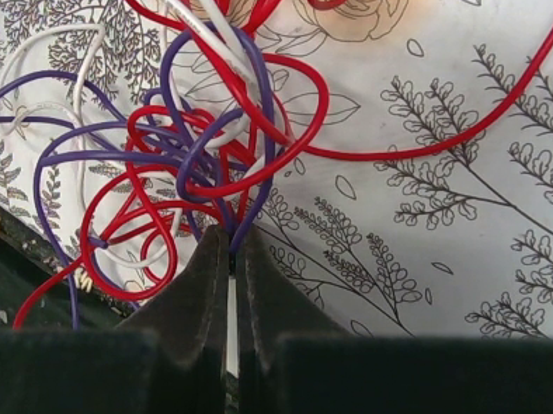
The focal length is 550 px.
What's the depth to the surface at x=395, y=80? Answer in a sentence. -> From the lens, the surface at x=395, y=80 is about 0.127 m away.
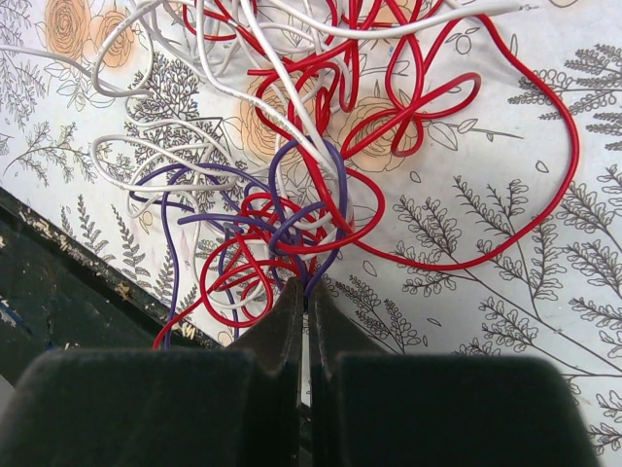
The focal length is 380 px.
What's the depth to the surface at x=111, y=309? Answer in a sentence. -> From the lens, the surface at x=111, y=309 is about 0.227 m away.
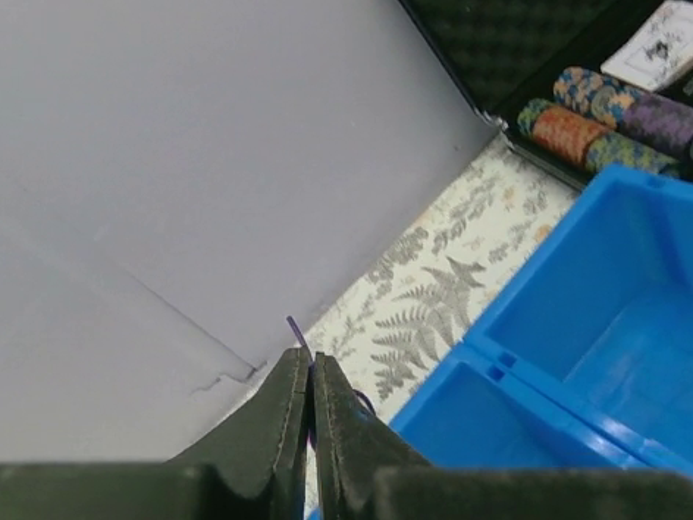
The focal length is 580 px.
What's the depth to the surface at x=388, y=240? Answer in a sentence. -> From the lens, the surface at x=388, y=240 is about 0.638 m away.
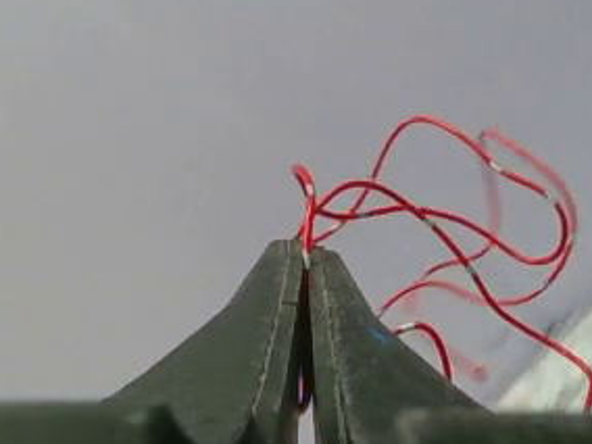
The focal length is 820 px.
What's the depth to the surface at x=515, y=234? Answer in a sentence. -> From the lens, the surface at x=515, y=234 is about 0.663 m away.
